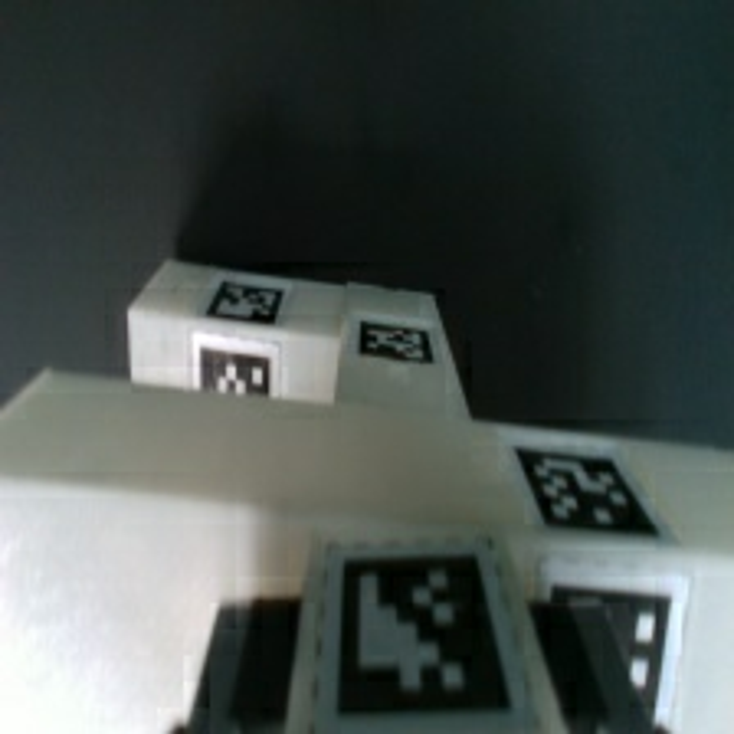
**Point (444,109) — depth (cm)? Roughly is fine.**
17

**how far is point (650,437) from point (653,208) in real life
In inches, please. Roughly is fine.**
2

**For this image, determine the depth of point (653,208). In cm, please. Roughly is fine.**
17

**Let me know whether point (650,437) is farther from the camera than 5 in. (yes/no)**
Yes

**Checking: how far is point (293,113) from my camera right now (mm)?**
170

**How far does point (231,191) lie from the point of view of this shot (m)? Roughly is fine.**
0.17

